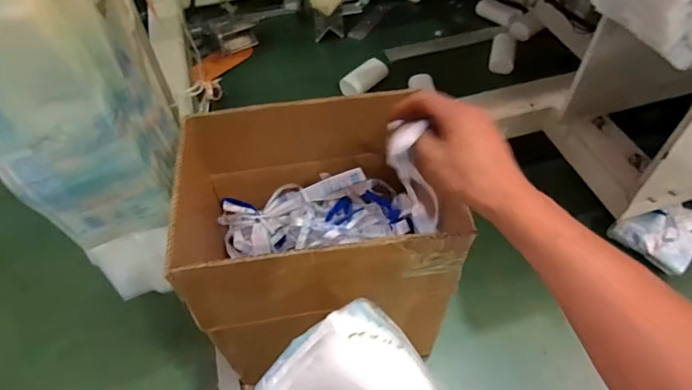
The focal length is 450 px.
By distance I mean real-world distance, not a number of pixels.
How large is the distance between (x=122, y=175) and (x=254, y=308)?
21.6cm

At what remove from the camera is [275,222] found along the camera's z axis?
731 mm

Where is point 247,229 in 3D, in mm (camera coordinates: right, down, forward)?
(-155, 54, 708)

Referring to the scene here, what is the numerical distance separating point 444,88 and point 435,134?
957 mm

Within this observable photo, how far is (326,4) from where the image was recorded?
132.9 centimetres

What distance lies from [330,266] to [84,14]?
347 millimetres

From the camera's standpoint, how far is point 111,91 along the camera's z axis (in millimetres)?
461

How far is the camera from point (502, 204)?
1.198 feet

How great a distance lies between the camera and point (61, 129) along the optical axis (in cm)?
44.8

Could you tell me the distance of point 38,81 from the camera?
0.407 metres

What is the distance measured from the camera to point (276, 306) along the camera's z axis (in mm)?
547

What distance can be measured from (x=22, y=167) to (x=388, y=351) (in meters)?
0.411

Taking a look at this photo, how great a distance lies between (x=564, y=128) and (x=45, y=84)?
84.5 centimetres

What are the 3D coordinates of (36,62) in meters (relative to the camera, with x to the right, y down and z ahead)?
(-0.272, -0.116, 0.394)

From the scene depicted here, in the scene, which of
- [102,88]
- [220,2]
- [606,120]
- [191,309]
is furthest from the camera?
[220,2]

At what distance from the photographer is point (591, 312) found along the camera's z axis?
12.79 inches

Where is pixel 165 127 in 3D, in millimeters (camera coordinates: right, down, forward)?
(-248, -93, 618)

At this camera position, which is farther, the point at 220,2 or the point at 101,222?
the point at 220,2

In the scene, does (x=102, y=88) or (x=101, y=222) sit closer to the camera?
(x=102, y=88)

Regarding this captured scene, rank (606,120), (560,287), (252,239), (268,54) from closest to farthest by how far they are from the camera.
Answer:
(560,287) → (252,239) → (606,120) → (268,54)

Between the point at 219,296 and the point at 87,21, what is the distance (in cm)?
31.0

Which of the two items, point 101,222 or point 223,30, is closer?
point 101,222

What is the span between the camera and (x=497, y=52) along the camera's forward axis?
129.4cm
